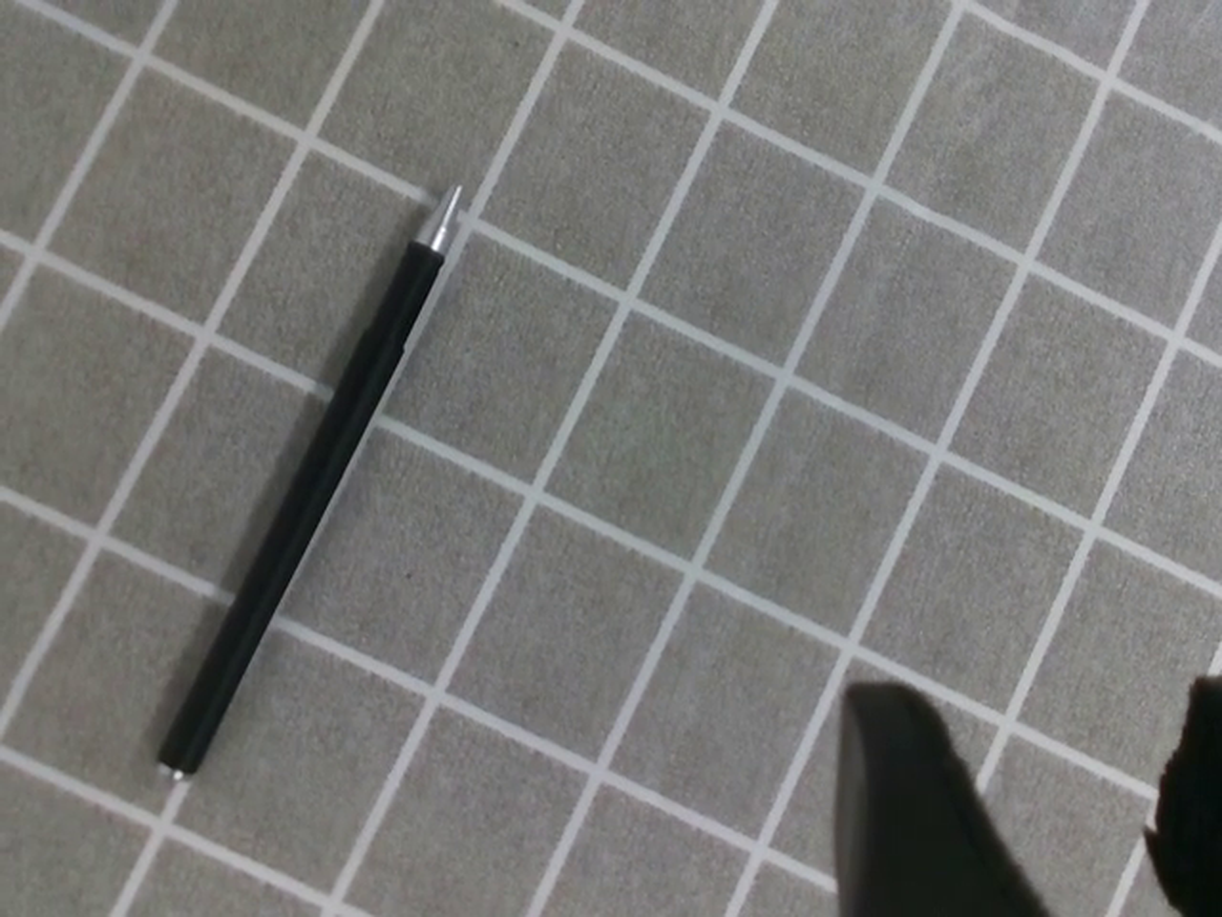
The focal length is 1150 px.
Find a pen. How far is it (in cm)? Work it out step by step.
Location: (316, 476)
Edge pixels: (169, 773), (461, 187)
Span in the image = sqrt((461 - 169)^2 + (773 - 187)^2) = 655 px
Physical span: about 14.3 cm
Distance from the camera = focal length * physical span / span in the image = 1150 * 14.3 / 655 = 25.1 cm
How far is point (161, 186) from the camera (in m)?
0.260
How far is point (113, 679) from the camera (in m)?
0.250
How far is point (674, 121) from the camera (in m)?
0.268
